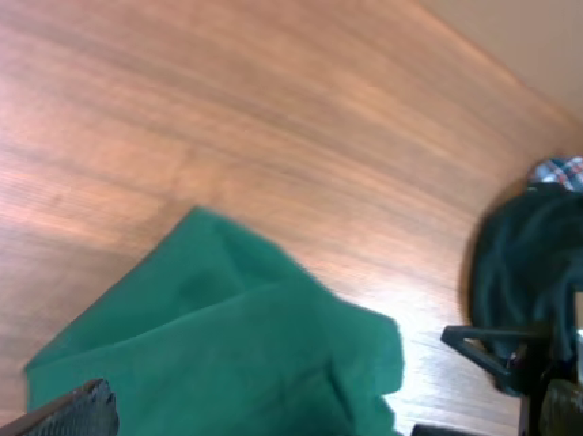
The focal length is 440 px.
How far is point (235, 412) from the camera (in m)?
0.353
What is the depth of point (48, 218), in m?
0.309
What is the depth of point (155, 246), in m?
0.346
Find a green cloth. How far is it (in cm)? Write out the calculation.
Position in the image: (252, 367)
Edges: (44, 349), (400, 349)
Size in the image = 400 - 44 = 356 px
Actual size ~ 31.3 cm
Distance from the camera = focal length * actual size / size in the image = 440 * 31.3 / 356 = 38.7 cm
